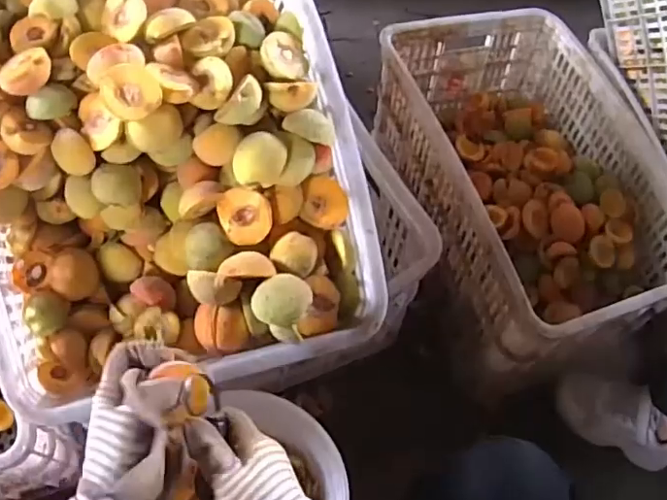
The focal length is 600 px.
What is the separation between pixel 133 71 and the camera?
45.8 centimetres

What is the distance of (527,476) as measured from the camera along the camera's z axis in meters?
0.493

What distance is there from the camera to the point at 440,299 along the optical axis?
97.5 cm

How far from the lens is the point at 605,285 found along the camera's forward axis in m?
0.884

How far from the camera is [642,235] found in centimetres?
87.9

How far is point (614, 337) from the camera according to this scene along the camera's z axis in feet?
2.810

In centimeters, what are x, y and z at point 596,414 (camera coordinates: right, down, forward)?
(44.3, 24.0, 88.0)

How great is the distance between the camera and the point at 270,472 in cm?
38.7

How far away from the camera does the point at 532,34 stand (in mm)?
975

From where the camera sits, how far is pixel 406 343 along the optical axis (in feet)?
3.224
